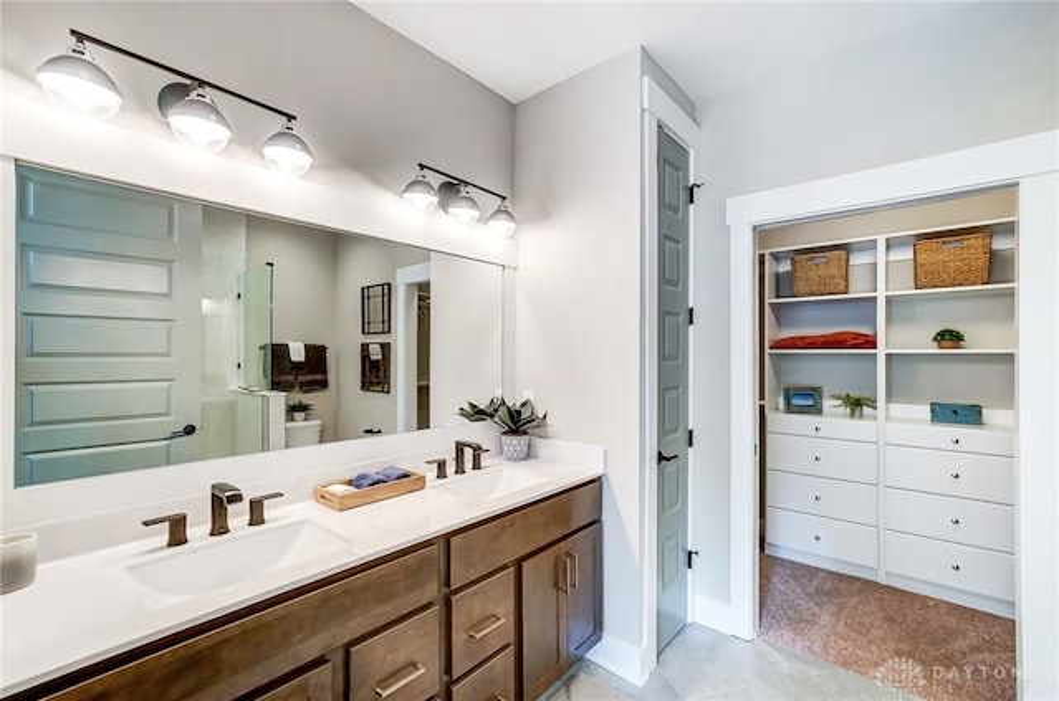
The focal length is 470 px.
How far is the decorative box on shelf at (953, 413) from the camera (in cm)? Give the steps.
Opposite edges: (929, 412), (982, 415)
True size ≈ 30.2 cm
Apparent size = √((982 - 929)² + (415 - 412)²) = 53 px
Distance = focal length · true size / apparent size = 470 · 30.2 / 53 = 267.8 cm
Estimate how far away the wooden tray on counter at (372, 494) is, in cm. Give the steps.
Opposite edges: (316, 501), (426, 476)
True size ≈ 38.7 cm
Apparent size = √((426 - 316)² + (501 - 476)²) = 113 px
Distance = focal length · true size / apparent size = 470 · 38.7 / 113 = 161.0 cm
